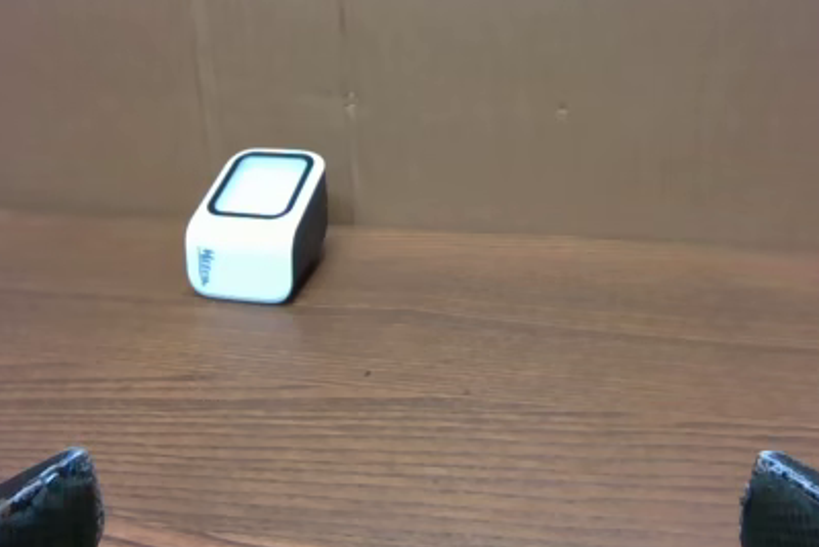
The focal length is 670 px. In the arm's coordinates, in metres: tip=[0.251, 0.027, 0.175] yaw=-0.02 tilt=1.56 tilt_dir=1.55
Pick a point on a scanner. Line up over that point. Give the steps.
Scanner: pixel (256, 228)
Going straight down, the gripper lands: below the picture
Offset right in the picture ≈ -0.127 m
Offset up in the picture ≈ 0.388 m
Picture right, in the arm's axes = (cos(yaw), sin(yaw)) = (cos(-0.02), sin(-0.02)) = (1.000, -0.020)
Picture up, in the arm's axes = (-sin(yaw), cos(yaw)) = (0.020, 1.000)
Move = offset right · picture right + offset up · picture up = -0.127 · (1.000, -0.020) + 0.388 · (0.020, 1.000) = (-0.119, 0.391) m
Target = tip + move = (0.251, 0.027) + (-0.119, 0.391) = (0.132, 0.418) m
Length of the move = √((-0.119)² + 0.391²) = 0.409 m
Already lined up (within 0.02 m)? 0.409 ≥ 0.02, so no
